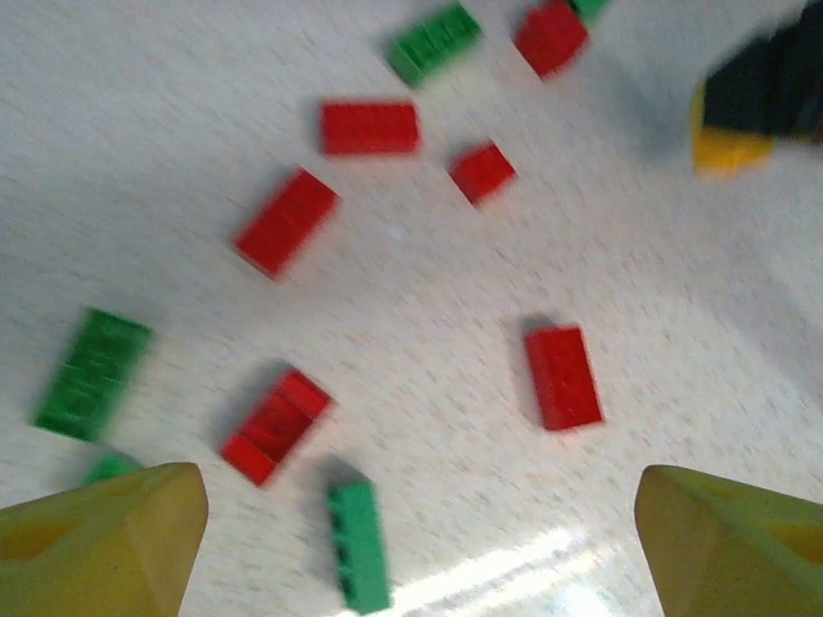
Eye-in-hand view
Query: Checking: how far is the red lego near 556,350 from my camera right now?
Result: 31.2 centimeters
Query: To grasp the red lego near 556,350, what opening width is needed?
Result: 3.5 centimeters
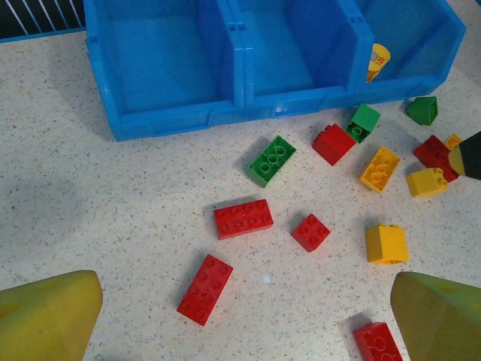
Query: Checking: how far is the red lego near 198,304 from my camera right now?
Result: 29.1 centimeters
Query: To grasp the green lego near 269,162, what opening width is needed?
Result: 3.0 centimeters
